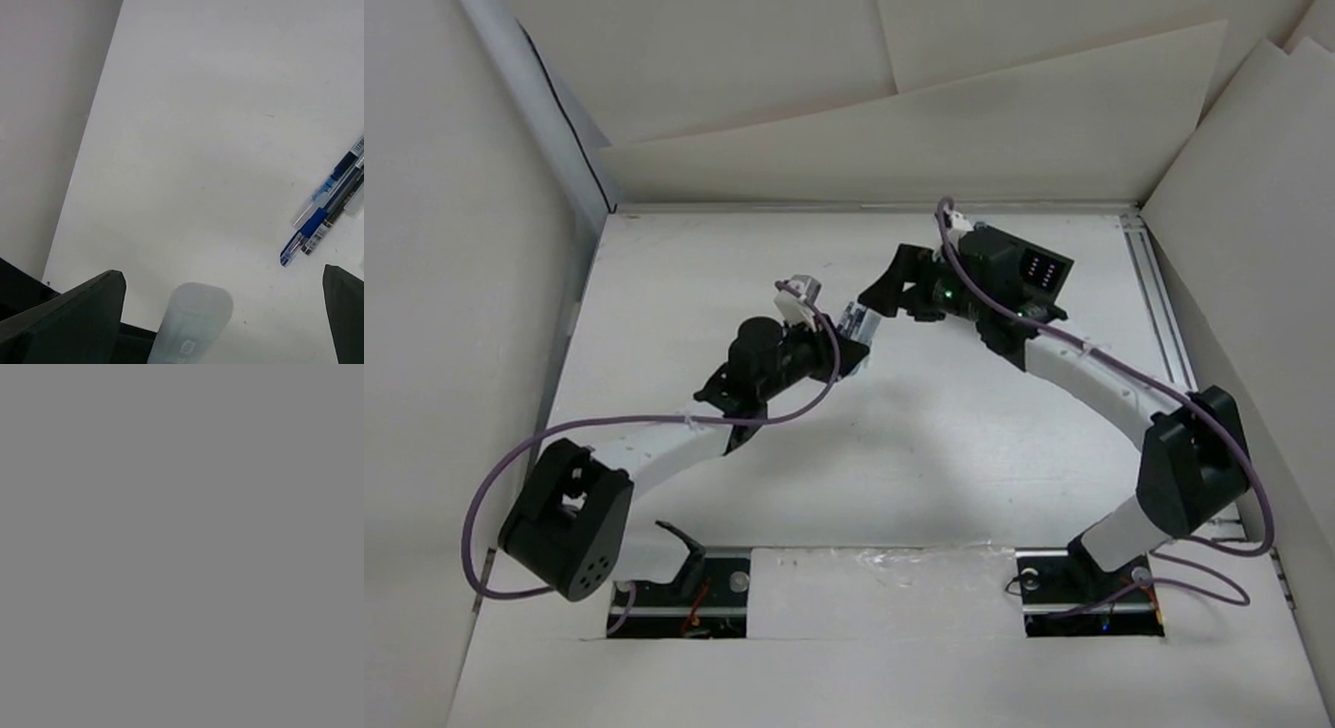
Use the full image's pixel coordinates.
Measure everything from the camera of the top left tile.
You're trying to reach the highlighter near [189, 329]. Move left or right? left
